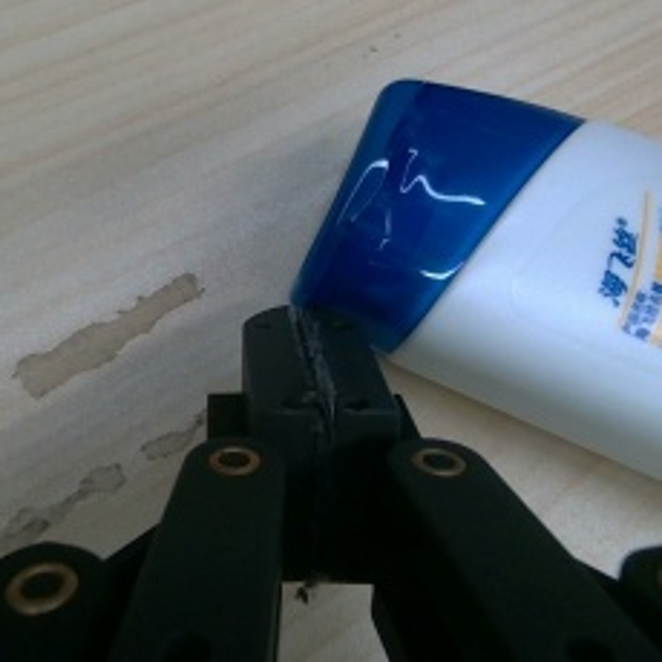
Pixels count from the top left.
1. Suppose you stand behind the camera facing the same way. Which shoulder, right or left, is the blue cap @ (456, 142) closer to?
right
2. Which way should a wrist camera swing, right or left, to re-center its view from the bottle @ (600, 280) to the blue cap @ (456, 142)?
left
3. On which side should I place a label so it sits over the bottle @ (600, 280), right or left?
right
